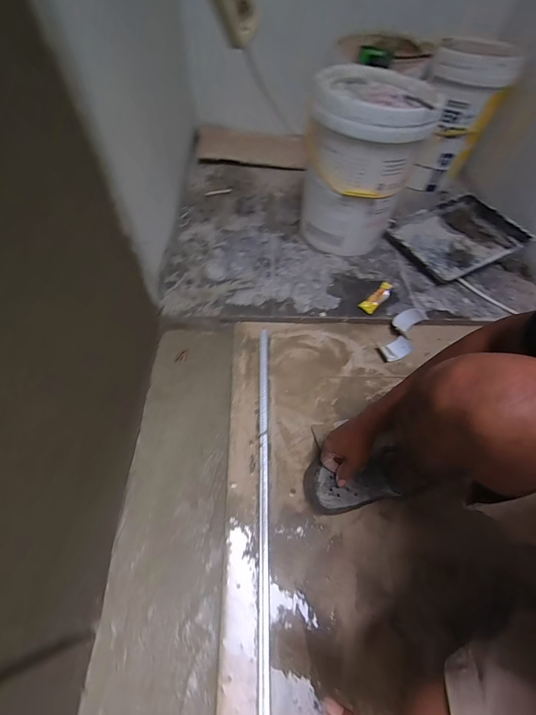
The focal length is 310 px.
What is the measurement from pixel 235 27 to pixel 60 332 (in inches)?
26.25

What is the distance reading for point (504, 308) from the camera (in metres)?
0.868

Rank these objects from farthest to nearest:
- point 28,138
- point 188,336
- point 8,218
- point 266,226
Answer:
point 266,226, point 188,336, point 8,218, point 28,138

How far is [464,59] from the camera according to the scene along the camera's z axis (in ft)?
2.862

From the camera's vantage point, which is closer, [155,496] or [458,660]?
[458,660]

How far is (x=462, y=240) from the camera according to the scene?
3.303 feet

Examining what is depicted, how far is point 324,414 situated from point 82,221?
659 millimetres

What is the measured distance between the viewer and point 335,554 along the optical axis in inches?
21.90

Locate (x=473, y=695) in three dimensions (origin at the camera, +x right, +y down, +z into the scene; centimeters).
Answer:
(19.1, 31.5, 28.8)

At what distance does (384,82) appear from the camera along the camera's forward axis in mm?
740

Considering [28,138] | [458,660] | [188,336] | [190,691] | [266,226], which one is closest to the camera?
[458,660]

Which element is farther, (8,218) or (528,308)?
(528,308)

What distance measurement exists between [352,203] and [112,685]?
106.7 centimetres

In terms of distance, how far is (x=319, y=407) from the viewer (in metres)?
0.703

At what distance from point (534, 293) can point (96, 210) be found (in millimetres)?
1162

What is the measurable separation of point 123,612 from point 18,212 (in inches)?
30.18

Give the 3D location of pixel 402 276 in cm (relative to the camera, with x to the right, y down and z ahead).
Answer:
(40.2, -24.2, 92.0)

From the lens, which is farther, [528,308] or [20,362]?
[528,308]

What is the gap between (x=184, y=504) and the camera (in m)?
0.625

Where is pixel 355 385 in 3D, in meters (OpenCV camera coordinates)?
(0.210, 0.068, 0.742)

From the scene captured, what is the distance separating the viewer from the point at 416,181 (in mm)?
1146

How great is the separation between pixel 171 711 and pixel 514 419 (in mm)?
640

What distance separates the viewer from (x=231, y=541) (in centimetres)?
56.4
